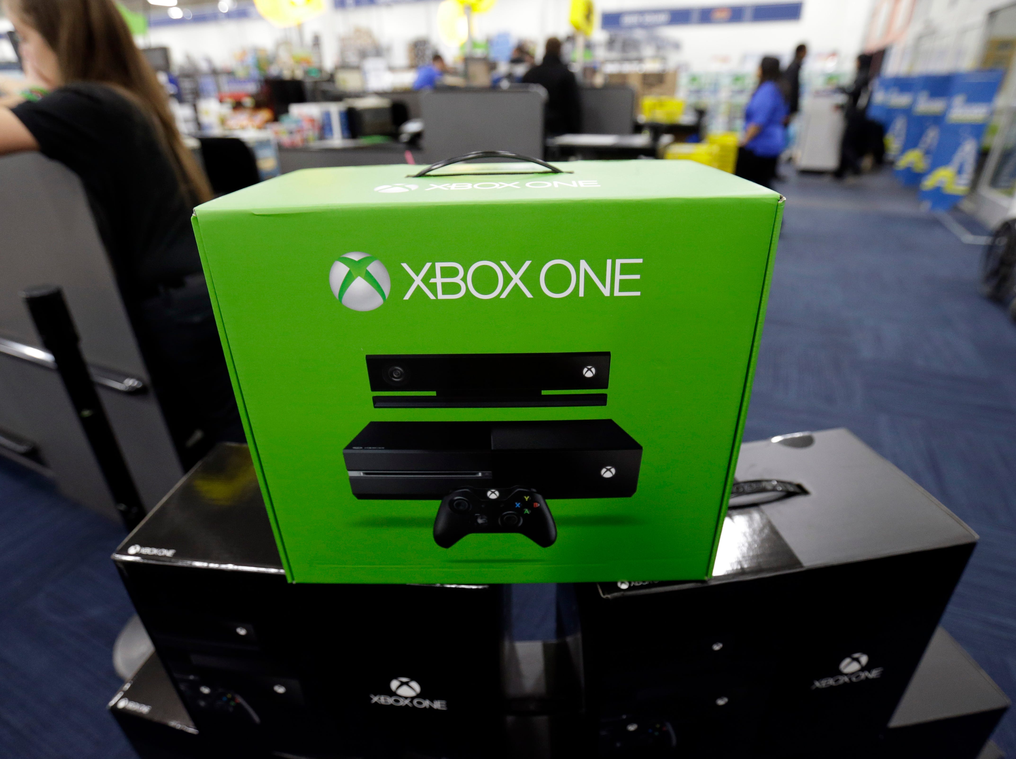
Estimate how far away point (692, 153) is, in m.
3.564
